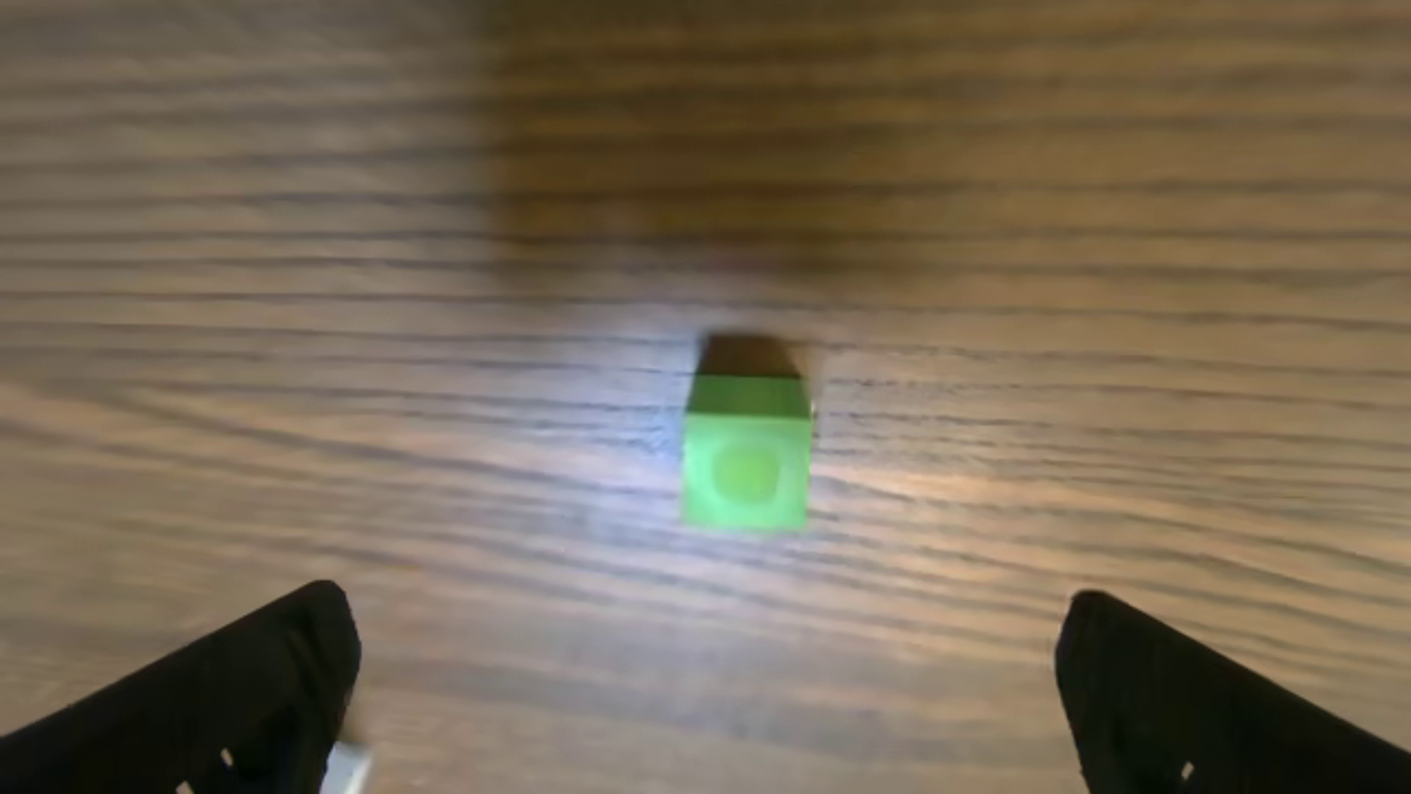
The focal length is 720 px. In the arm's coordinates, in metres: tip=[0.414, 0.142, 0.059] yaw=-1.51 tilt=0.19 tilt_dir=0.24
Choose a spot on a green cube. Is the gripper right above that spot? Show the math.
Green cube: pixel (746, 455)
Where the gripper would land: (716, 477)
Gap right in the picture ≈ 0.005 m
Gap up in the picture ≈ 0.005 m
Picture right, in the arm's axes = (cos(yaw), sin(yaw)) = (cos(-1.51), sin(-1.51)) = (0.061, -0.998)
Picture up, in the arm's axes = (-sin(yaw), cos(yaw)) = (0.998, 0.061)
Move = gap right × picture right + gap up × picture up = 0.005 × (0.061, -0.998) + 0.005 × (0.998, 0.061) = (0.005, -0.005) m
Target = tip + move = (0.414, 0.142) + (0.005, -0.005) = (0.419, 0.137) m
Length of the move = √(0.005² + (-0.005)²) = 0.007 m
Lined up (within 0.02 m)? 0.007 < 0.02, so yes
